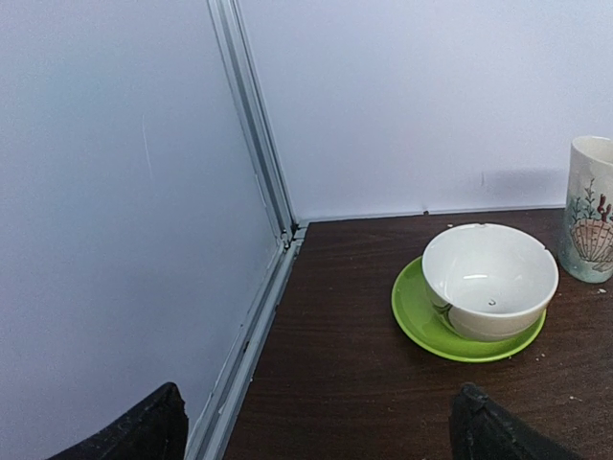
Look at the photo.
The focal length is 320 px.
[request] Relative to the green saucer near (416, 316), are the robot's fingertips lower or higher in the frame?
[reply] lower
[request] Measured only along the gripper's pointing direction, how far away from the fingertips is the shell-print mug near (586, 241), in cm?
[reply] approx. 16.2 cm
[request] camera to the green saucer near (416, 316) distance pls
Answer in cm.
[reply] approx. 27.9 cm
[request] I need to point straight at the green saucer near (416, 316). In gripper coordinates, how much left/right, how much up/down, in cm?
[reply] right: 9.0 cm, down: 9.3 cm
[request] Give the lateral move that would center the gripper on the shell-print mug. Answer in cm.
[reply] right: 27.2 cm
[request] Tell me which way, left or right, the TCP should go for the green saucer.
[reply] right
